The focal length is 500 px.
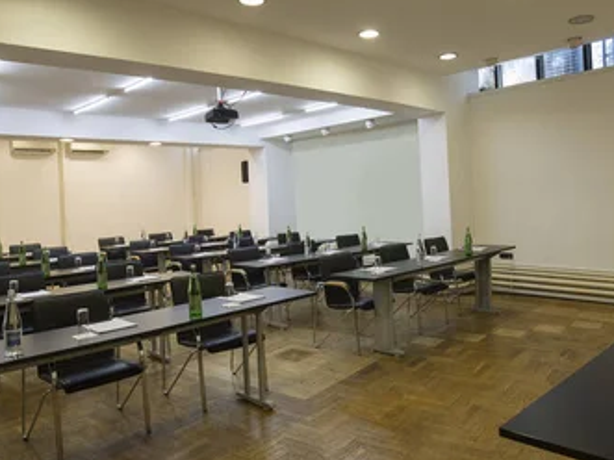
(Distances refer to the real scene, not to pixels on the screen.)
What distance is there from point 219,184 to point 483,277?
27.9 feet

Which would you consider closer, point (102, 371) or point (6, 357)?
point (6, 357)

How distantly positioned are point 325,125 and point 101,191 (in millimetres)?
5988

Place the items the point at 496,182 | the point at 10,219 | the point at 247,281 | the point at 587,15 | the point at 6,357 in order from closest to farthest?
the point at 6,357
the point at 587,15
the point at 247,281
the point at 496,182
the point at 10,219

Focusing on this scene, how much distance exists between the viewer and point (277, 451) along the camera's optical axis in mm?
3184

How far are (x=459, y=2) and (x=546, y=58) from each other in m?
3.27

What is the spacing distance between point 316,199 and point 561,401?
8285 millimetres

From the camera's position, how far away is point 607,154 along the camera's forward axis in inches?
231

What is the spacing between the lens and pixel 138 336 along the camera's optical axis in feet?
9.92

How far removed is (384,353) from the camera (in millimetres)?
4858

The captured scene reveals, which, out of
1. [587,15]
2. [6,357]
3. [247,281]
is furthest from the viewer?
[247,281]

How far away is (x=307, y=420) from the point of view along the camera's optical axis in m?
3.59

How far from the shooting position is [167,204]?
12834mm

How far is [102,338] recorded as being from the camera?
2.99m

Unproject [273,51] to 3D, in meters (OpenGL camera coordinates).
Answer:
(-0.31, 1.71, -4.70)

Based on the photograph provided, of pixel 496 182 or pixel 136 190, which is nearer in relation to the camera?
pixel 496 182

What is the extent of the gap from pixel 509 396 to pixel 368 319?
2524mm

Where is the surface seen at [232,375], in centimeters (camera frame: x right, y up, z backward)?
(-63, -126, -458)

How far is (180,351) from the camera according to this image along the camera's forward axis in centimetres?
547

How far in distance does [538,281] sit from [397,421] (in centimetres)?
405

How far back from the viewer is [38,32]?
135 inches

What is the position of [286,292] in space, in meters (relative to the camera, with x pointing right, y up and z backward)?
(-0.14, -0.47, -3.98)
